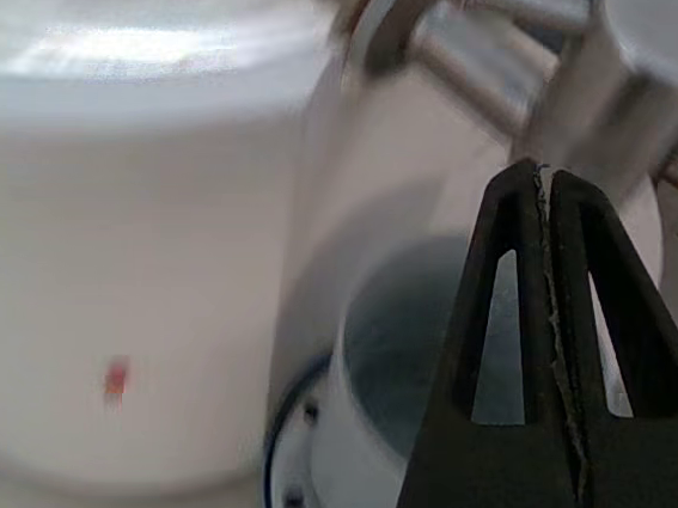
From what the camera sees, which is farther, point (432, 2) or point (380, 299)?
point (380, 299)

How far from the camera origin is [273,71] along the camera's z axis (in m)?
0.160

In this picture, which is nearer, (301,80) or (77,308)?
(301,80)

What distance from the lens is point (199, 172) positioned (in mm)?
167

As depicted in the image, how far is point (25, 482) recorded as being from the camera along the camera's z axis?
0.344 m

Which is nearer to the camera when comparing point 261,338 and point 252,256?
point 252,256

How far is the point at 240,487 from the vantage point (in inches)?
13.78

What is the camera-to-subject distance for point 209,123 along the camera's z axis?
0.505 feet

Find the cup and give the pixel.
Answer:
[384,379]

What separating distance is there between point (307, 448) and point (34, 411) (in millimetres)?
94

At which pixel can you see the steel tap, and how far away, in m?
[645,69], 0.123 m

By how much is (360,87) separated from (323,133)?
0.046ft

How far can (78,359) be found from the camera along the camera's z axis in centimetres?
23.0

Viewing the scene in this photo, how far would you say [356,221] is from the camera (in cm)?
23.8

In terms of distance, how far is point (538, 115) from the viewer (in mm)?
150

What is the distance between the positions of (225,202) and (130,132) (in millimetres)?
34

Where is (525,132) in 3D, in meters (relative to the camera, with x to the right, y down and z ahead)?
(0.038, -0.025, 0.155)

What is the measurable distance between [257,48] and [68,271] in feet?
0.228

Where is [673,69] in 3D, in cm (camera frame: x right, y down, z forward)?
(5.6, -3.1, 12.2)
